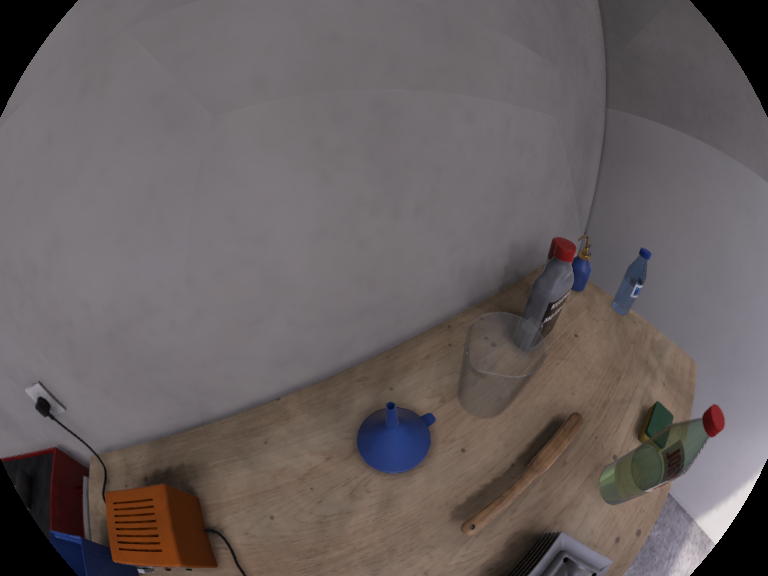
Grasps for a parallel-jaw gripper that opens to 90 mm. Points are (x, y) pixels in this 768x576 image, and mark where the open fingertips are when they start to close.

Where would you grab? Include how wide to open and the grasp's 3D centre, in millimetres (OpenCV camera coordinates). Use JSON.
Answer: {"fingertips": [[517, 463], [537, 483]], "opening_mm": 49, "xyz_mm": [213, 276, 261]}

